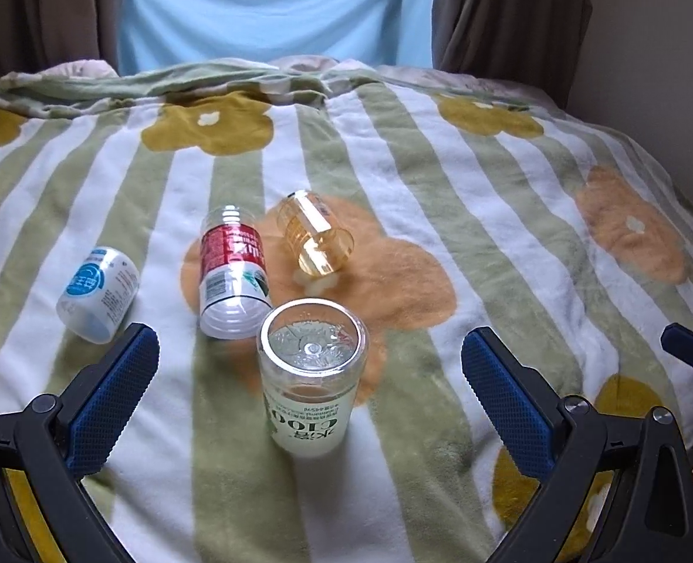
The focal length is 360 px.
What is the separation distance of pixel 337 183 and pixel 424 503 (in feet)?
1.388

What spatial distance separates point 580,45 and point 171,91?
1.297 meters

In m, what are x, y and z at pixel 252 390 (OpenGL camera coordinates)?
(-0.076, -0.092, -0.285)

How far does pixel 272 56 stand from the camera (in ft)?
3.243

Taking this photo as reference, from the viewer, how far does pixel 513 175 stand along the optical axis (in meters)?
0.545

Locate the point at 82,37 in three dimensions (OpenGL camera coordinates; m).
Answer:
(-0.737, 0.663, -0.633)

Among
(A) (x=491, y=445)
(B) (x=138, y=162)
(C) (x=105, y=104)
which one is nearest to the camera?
(A) (x=491, y=445)

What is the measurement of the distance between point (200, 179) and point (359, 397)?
0.393 meters

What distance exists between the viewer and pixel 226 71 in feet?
2.190

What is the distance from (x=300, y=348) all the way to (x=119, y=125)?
65.7cm

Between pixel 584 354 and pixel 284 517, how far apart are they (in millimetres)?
339

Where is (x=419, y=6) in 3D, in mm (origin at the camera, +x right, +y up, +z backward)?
(281, 920, -955)

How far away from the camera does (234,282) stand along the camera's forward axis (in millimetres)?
292

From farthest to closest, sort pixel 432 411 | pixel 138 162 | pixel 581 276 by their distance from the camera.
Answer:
pixel 138 162 > pixel 581 276 > pixel 432 411

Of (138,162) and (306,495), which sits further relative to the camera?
(138,162)

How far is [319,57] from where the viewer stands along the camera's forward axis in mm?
838

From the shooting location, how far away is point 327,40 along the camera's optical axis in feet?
3.299

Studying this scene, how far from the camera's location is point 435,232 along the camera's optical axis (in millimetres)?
441

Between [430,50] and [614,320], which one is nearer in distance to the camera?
[614,320]

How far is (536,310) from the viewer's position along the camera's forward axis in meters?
0.369

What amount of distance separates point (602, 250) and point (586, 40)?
932mm

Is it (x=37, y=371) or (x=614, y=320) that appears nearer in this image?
(x=37, y=371)

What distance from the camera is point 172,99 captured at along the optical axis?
2.064ft
